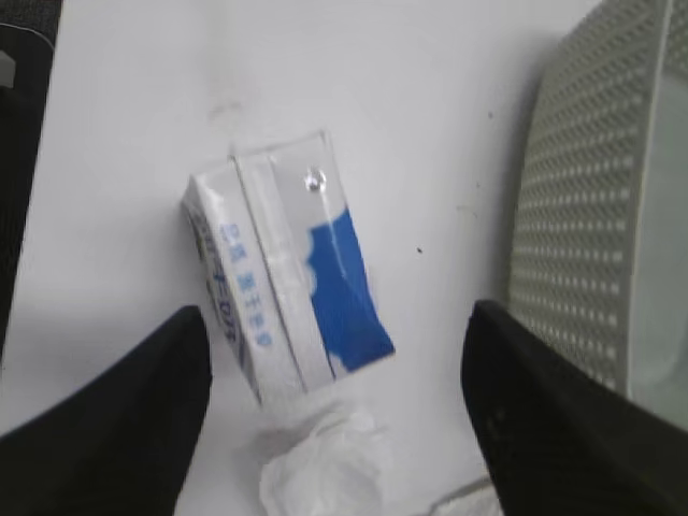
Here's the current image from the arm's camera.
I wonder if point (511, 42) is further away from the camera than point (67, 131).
Yes

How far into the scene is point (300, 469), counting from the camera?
23.2 cm or so.

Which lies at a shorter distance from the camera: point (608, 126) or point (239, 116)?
Closer: point (608, 126)

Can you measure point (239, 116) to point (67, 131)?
Roughly 7.0 cm.

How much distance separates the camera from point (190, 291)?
23.2 cm.

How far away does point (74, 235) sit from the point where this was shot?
It's roughly 21.9 cm from the lens.

